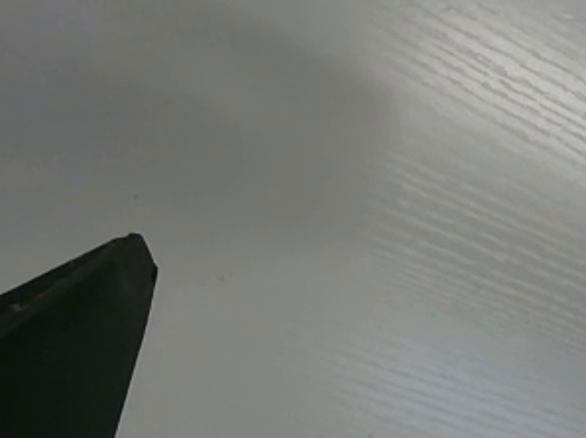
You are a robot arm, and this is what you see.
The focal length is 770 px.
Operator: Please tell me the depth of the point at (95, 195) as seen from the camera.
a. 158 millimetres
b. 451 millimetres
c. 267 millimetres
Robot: c.
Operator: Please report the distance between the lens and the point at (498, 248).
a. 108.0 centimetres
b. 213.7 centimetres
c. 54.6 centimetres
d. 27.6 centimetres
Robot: d.
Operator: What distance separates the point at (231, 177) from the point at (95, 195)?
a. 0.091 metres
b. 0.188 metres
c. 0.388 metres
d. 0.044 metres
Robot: d.
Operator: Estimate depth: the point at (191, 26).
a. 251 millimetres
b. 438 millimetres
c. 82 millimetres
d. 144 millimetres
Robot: a.
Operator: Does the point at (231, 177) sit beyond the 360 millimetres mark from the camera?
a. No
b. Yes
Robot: a.
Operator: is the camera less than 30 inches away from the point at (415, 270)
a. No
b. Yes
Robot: b.
